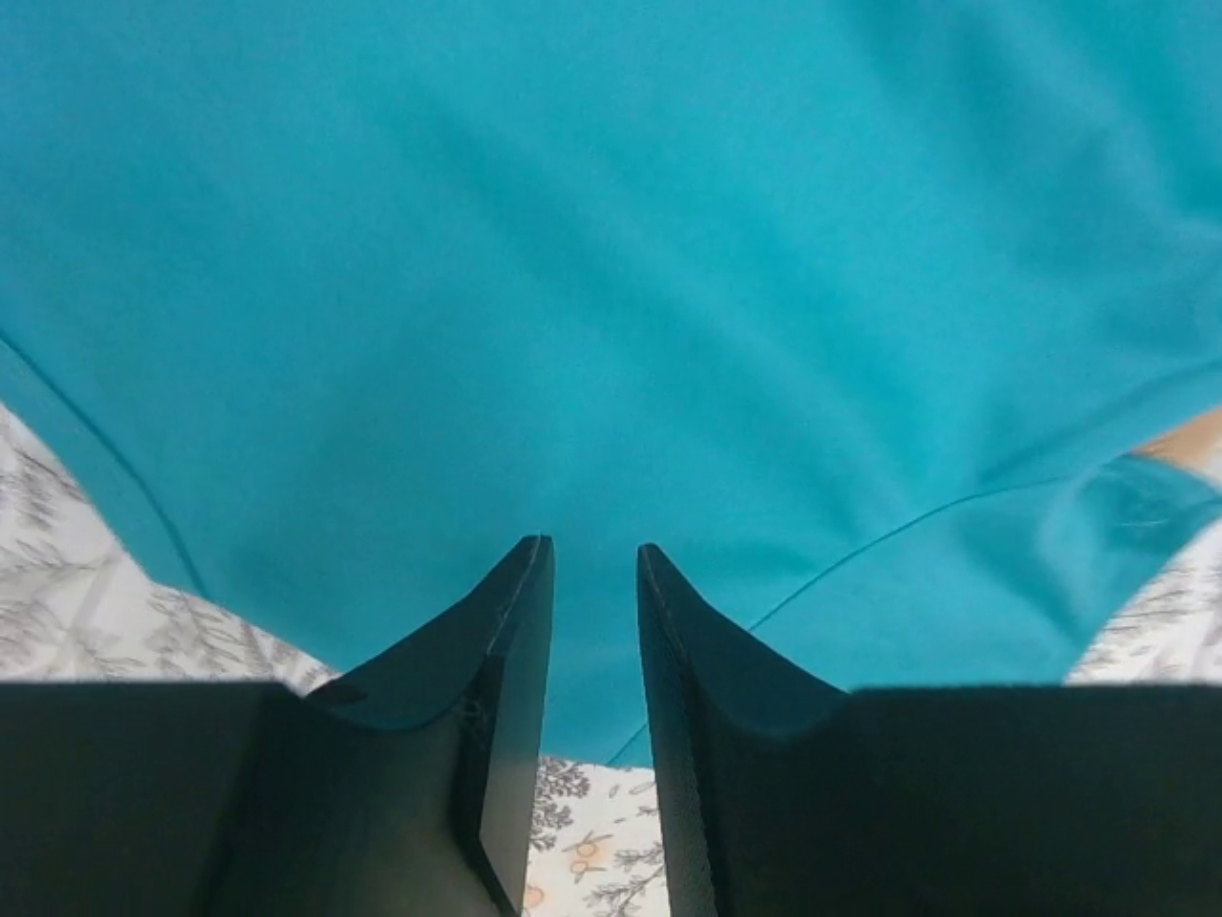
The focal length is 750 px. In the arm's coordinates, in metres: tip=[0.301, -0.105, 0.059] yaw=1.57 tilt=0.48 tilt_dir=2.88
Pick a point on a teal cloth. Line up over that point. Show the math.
Teal cloth: at (812, 297)
Where the gripper would land: (566, 460)
Offset right in the image ≈ 0.061 m
Offset up in the image ≈ 0.041 m
Image right, in the arm's axes = (cos(yaw), sin(yaw)) = (cos(1.57), sin(1.57)) = (0.001, 1.000)
Image up, in the arm's axes = (-sin(yaw), cos(yaw)) = (-1.000, 0.001)
Move = offset right · image right + offset up · image up = 0.061 · (0.001, 1.000) + 0.041 · (-1.000, 0.001) = (-0.041, 0.061) m
Target = tip + move = (0.301, -0.105) + (-0.041, 0.061) = (0.260, -0.044) m
Distance to move = √((-0.041)² + 0.061²) = 0.073 m
Lined up before the move (within 0.02 m)? 0.073 ≥ 0.02, so no
